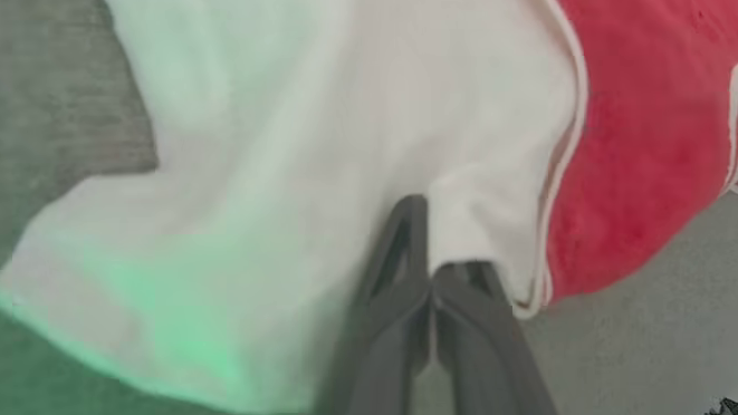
Question: Tell me how far into the scene the spot at pixel (625, 153) sits, measured from the camera. In meters, please. Round it.
Answer: ~0.15 m

Question: Tell me how far into the scene the spot at pixel (511, 85) sits, measured from the camera. In meters, please. Round it.
Answer: ~0.12 m

Question: Tell me how far into the scene the spot at pixel (558, 100) sits, measured from the camera. In meters, please. Round it.
Answer: ~0.12 m

